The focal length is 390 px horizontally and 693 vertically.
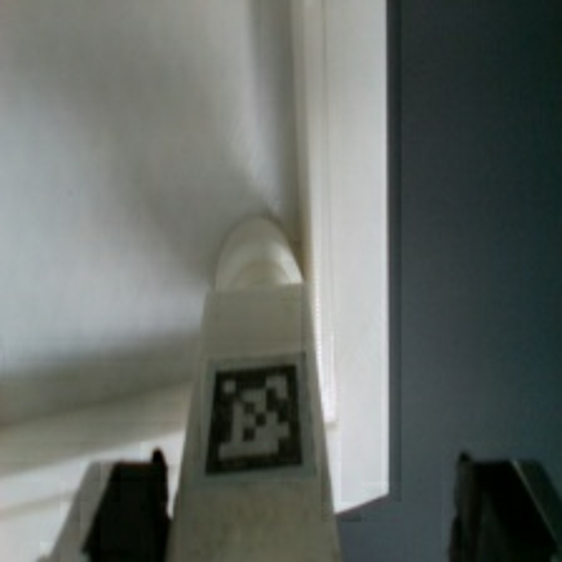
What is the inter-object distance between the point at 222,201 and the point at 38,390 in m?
0.081

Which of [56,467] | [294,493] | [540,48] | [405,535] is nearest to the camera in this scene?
[294,493]

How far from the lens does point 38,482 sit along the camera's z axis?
134mm

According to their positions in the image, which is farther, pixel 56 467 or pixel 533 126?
pixel 533 126

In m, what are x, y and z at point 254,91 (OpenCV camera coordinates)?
(-0.012, -0.040, 0.151)

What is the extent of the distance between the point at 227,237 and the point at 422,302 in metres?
0.089

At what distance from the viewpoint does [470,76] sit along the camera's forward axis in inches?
6.53

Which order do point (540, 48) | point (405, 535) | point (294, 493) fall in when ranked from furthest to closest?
1. point (405, 535)
2. point (540, 48)
3. point (294, 493)

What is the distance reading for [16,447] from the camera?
143 mm

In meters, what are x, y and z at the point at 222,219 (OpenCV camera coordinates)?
(-0.025, -0.013, 0.156)

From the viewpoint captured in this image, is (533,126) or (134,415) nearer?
(134,415)

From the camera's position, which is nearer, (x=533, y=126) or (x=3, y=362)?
(x=3, y=362)

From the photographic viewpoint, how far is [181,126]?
14.9cm

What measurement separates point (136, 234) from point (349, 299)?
0.081 meters

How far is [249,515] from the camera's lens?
0.251 ft

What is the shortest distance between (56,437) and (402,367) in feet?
0.467

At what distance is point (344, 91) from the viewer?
13.0cm

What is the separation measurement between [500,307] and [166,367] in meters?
0.150

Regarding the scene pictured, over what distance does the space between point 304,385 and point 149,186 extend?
0.085 meters

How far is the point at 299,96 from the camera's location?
0.140 meters

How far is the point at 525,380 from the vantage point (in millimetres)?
193

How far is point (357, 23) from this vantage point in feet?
0.417

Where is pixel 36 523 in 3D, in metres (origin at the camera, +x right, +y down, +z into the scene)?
(-0.085, 0.047, 0.135)
